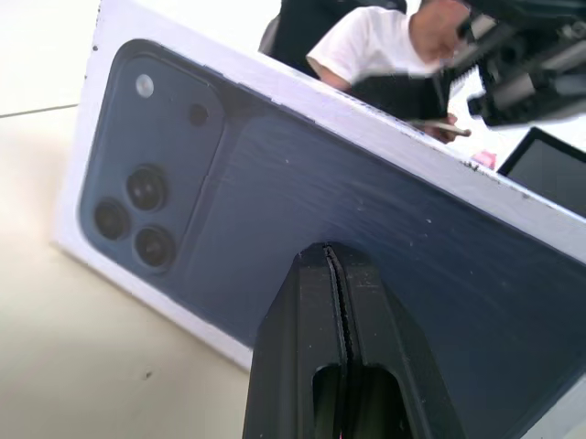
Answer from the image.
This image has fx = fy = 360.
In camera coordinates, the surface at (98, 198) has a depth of 13 cm.
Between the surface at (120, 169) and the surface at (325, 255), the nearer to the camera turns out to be the surface at (325, 255).
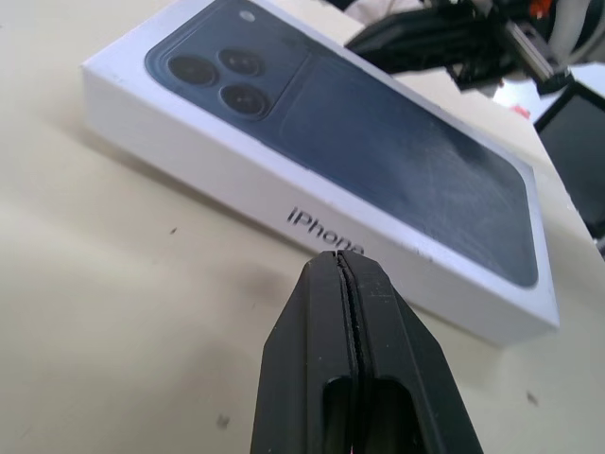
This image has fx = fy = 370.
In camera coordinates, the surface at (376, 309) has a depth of 7 cm.
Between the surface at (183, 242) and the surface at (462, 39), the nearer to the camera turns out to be the surface at (183, 242).
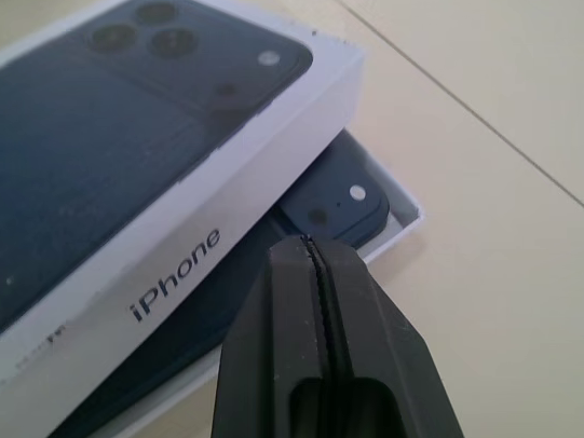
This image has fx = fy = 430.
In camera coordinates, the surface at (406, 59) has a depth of 24 cm.
